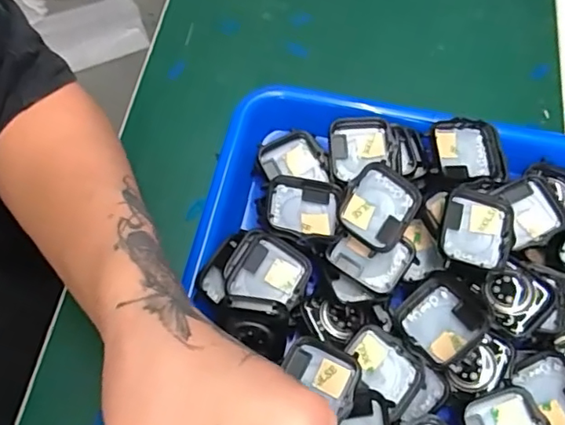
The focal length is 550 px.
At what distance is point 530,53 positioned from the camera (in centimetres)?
41.0

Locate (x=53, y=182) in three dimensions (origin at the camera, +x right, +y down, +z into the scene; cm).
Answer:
(-11.7, -1.5, 28.4)

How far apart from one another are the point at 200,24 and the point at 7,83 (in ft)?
0.523

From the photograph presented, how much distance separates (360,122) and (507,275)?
120mm

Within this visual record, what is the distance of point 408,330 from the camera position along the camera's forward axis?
0.961 feet

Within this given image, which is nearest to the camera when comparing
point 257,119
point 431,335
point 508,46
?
point 431,335

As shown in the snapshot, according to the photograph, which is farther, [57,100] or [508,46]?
[508,46]

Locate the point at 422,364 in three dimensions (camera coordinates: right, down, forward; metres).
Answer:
(0.072, 0.079, 0.285)

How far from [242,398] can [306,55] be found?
29.6cm

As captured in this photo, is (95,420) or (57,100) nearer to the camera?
(95,420)

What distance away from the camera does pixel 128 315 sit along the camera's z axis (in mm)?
210

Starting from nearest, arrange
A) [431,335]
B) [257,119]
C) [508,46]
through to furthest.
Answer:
[431,335]
[257,119]
[508,46]

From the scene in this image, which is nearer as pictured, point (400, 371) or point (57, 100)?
point (400, 371)

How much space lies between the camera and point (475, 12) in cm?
42.4

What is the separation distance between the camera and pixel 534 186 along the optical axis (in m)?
0.316

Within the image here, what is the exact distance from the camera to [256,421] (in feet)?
0.604

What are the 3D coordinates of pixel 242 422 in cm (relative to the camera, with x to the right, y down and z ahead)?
(-1.3, 7.0, 18.4)

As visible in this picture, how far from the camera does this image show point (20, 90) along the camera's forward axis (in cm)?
31.2

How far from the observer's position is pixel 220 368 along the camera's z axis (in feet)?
0.640

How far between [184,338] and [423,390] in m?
0.147

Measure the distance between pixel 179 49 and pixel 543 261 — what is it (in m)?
0.286

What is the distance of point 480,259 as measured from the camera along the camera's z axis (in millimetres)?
294

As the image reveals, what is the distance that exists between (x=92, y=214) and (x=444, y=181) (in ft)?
0.632
